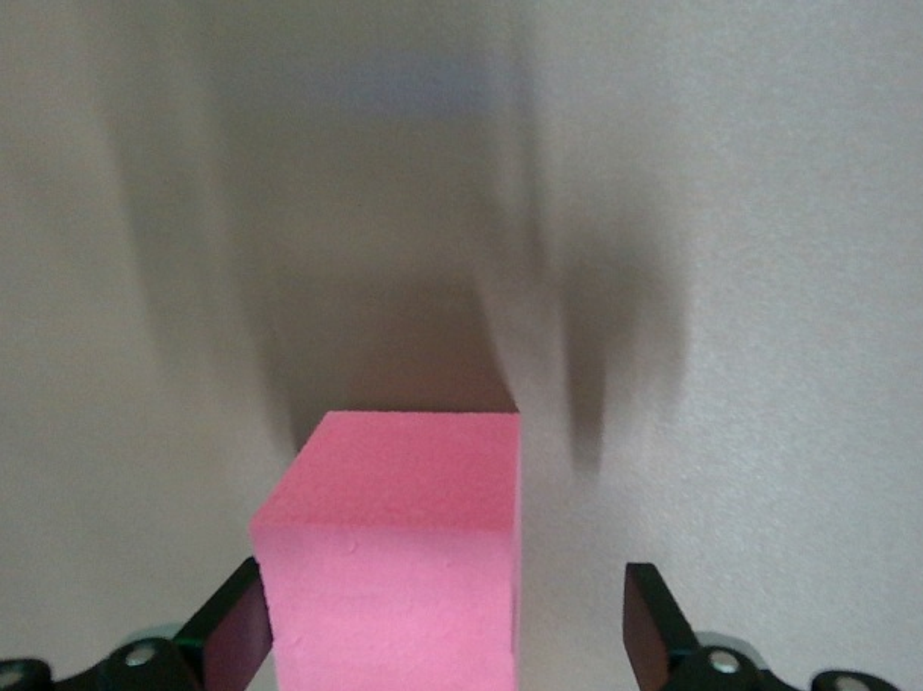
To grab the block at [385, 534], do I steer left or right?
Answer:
I'm going with left.
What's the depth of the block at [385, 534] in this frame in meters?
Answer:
It's roughly 0.127 meters from the lens.
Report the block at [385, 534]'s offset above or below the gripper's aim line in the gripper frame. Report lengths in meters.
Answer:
0.030 meters up relative to the gripper axis.
